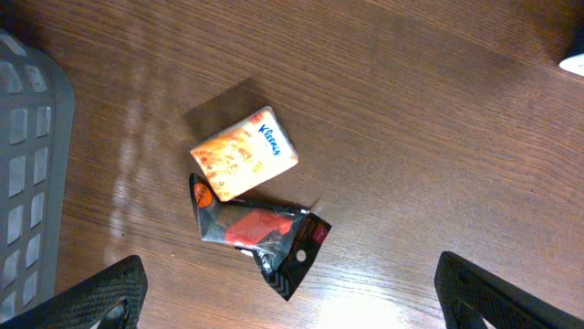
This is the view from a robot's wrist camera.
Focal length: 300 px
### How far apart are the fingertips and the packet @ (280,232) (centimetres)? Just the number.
17.7

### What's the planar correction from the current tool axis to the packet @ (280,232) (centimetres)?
left: 1.1, down: 10.2

